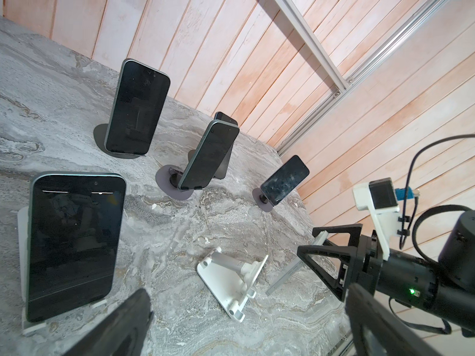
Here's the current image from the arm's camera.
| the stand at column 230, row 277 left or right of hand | left |
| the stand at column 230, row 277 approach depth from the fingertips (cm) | 20 |
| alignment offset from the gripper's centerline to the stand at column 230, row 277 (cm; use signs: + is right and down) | [-3, 23] |
